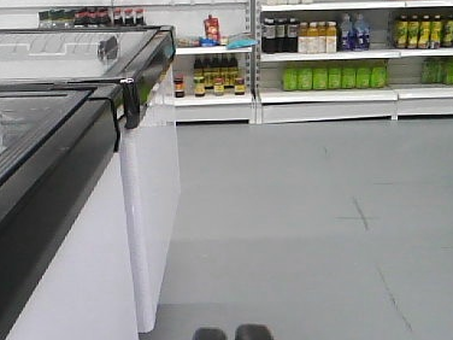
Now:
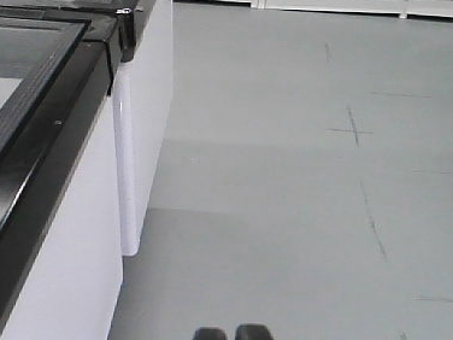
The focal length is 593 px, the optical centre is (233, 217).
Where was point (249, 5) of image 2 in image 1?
[248, 121]
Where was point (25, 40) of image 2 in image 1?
[35, 106]
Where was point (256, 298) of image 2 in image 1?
out of view
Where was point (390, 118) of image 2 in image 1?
[396, 204]
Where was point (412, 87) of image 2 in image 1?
[413, 175]
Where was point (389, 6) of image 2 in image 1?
[380, 110]
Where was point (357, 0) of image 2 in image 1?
[348, 107]
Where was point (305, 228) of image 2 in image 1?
[324, 310]
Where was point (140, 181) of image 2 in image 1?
[152, 255]
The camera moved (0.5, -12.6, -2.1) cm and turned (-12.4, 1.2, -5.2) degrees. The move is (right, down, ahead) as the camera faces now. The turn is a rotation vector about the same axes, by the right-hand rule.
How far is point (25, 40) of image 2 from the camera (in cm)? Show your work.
Match in image 1: (35, 106)
Lens distortion: small
Corrected for the turn = (35, 106) rotated by (12.4, -1.2, 5.2) degrees = (24, -56)
Shift in y = -56 - 40 = -96 px
Pixels from centre = -56 - 217 = -273 px
Depth = (focal length · move down - pixels from centre · move ahead) / shift = (593 · (-12.6) - (-273) · (-2.1)) / (-96) = (-7471.8 - 573.3) / (-96) = -8045.1 / (-96) = 83.8 cm
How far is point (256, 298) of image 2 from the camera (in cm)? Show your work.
Match in image 1: out of view, so can't triangulate
Depth ≈ 159.5 cm
